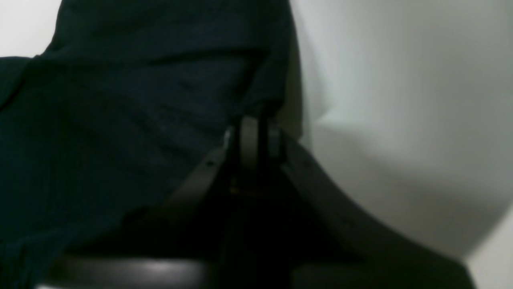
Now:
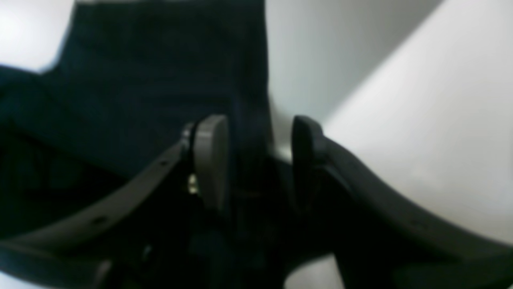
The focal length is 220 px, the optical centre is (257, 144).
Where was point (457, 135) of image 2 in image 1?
out of view
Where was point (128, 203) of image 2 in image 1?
on the gripper
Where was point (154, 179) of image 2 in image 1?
on the gripper
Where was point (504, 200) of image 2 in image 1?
out of view
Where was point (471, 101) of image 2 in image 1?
out of view
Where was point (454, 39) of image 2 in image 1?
out of view
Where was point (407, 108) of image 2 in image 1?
out of view
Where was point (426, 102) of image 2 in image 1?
out of view
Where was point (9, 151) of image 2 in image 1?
out of view
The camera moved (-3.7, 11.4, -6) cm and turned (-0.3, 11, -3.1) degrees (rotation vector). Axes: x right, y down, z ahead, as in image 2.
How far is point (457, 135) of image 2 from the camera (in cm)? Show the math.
Same point in image 1: out of view, so can't triangulate
Estimated depth: about 15.8 cm
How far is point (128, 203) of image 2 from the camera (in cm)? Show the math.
Same point in image 1: it moves with the camera, so can't triangulate
Estimated depth: about 6.2 cm
